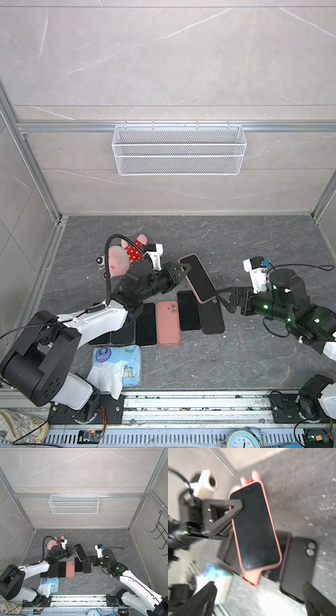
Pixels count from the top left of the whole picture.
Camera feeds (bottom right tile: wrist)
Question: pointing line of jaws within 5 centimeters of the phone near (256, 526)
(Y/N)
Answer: Y

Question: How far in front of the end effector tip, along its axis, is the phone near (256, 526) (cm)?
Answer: 9 centimeters

